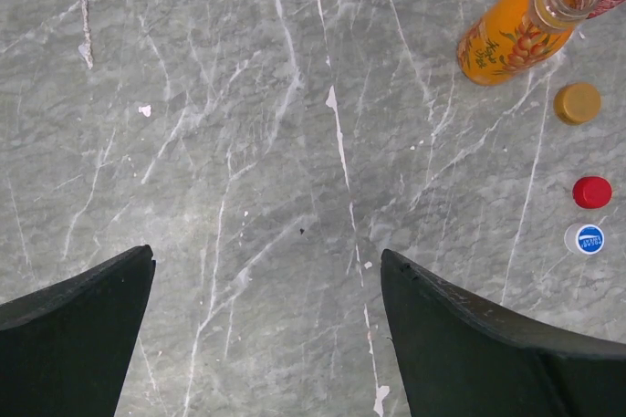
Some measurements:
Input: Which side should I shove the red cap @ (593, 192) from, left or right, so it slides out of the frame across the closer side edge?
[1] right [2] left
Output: [2] left
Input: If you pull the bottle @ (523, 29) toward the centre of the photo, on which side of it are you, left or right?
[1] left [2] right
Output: [1] left
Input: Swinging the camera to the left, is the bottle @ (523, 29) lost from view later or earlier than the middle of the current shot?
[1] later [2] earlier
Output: [2] earlier
